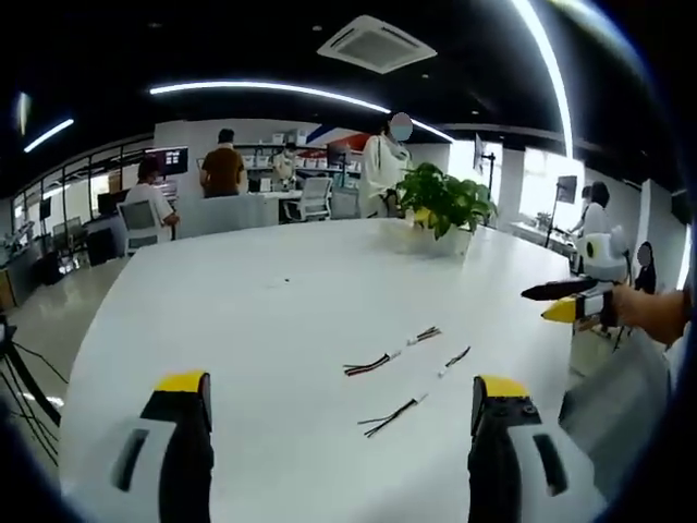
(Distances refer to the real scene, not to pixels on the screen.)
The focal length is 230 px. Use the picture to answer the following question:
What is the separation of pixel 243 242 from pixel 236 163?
1623 mm

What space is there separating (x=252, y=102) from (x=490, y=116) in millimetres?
5038

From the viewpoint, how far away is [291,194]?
118.58 inches

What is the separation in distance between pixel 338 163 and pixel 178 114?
383.1 centimetres

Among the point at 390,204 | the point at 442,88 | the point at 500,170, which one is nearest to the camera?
the point at 390,204

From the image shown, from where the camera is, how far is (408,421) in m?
0.215

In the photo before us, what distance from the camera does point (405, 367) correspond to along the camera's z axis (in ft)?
0.973

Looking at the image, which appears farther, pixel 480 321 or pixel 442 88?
pixel 442 88

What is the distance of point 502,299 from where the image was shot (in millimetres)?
496

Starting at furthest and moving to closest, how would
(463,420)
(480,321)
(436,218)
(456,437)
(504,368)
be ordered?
(436,218), (480,321), (504,368), (463,420), (456,437)

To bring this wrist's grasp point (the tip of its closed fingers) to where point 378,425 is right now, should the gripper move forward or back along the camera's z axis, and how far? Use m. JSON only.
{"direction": "forward", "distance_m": 0.086}

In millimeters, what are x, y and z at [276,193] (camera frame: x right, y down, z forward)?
(-1075, -1199, 3302)

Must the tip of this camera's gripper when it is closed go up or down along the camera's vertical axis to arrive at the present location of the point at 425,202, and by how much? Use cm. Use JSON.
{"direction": "up", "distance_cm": 28.2}

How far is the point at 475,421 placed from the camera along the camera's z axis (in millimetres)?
72

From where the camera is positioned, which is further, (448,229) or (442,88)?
(442,88)

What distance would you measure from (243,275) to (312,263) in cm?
19.7

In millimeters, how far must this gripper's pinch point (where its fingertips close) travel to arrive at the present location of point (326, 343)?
225

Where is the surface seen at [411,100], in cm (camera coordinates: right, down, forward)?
(128.2, -334.7, 348.6)

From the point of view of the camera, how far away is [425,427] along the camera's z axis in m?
0.204

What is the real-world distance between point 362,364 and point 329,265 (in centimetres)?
37.7

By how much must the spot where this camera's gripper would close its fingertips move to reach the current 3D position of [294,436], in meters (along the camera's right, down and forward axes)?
(-0.051, 0.121, 0.067)

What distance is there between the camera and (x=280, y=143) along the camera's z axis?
4.587m

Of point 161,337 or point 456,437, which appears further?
point 161,337

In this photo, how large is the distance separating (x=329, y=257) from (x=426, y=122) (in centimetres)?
559.2

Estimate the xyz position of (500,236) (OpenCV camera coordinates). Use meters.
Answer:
(1.095, -0.243, 1.356)

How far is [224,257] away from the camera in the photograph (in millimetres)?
651

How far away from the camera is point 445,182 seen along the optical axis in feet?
2.296
